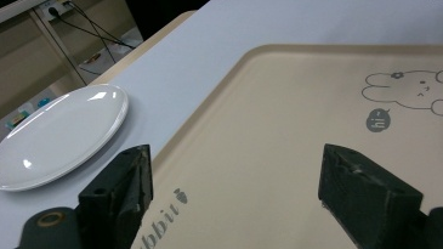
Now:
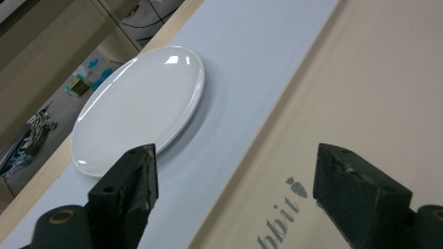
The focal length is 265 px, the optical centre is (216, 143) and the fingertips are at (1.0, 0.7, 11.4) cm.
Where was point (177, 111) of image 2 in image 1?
[98, 135]
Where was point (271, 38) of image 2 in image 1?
[189, 84]
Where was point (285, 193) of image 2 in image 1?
[171, 200]
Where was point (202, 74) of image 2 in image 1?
[125, 106]
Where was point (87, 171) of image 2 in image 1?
out of view
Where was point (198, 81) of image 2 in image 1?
[121, 112]
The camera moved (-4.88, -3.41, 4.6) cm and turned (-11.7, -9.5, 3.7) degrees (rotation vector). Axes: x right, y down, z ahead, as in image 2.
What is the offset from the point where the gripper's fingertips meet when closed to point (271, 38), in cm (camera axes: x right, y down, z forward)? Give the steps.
Same point in image 1: (189, 84)
Lens distortion: small
With the camera's turn undone = (189, 84) rotated by (11.7, 9.5, -3.7) degrees = (227, 25)
Parallax in x = 227 - 271 = -44 px
Pixels from centre = 227 - 216 = 11 px
Depth = (focal length * move right - pixels from centre * move ahead) / parallax = (265 * (-4.88) - 11 * 4.6) / (-44) = (-1293.2 - 50.6) / (-44) = -1343.8 / (-44) = 30.5 cm
Right of the camera = (x - centre x) * depth / focal length = (271 - 216) * 30.5 / 265 = 6.3 cm
Down from the camera = (y - centre y) * depth / focal length = (38 - 143) * 30.5 / 265 = -12.1 cm
Offset = (right, down, depth) - fingertips = (6.3, -12.1, 30.5) - (1.0, 0.7, 11.4) = (5.3, -12.8, 19.1) cm
If I closed now, would that point be between the fingertips? no
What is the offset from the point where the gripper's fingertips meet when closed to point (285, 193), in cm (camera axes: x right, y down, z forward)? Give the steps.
Same point in image 1: (171, 200)
Lens distortion: small
With the camera's turn undone = (171, 200) rotated by (11.7, 9.5, -3.7) degrees = (218, 146)
Parallax in x = 218 - 285 = -67 px
Pixels from centre = 218 - 216 = 2 px
Depth = (focal length * move right - pixels from centre * move ahead) / parallax = (265 * (-4.88) - 2 * 4.6) / (-67) = (-1293.2 - 9.2) / (-67) = -1302.4 / (-67) = 19.4 cm
Right of the camera = (x - centre x) * depth / focal length = (285 - 216) * 19.4 / 265 = 5.1 cm
Down from the camera = (y - centre y) * depth / focal length = (193 - 143) * 19.4 / 265 = 3.7 cm
Offset = (right, down, depth) - fingertips = (5.1, 3.7, 19.4) - (1.0, 0.7, 11.4) = (4.1, 3.0, 8.0) cm
If I closed now, would that point be between the fingertips? no
